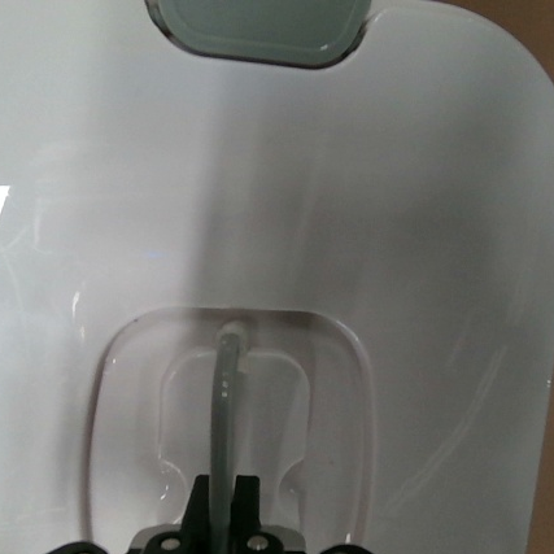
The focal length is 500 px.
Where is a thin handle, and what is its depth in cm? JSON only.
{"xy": [225, 402], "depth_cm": 17.3}
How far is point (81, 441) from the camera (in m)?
0.19
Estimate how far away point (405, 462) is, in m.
0.21
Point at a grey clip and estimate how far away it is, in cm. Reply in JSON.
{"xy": [256, 29], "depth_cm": 16.9}
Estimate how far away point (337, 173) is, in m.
0.18
